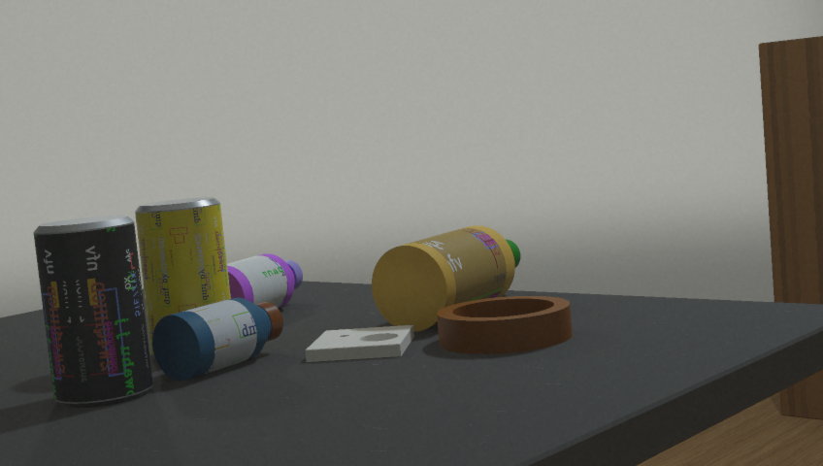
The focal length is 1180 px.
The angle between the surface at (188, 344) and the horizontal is 90°.
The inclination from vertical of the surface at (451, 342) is 0°.
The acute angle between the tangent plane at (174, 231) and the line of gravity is 0°.
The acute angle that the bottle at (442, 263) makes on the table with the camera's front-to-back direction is 31°.
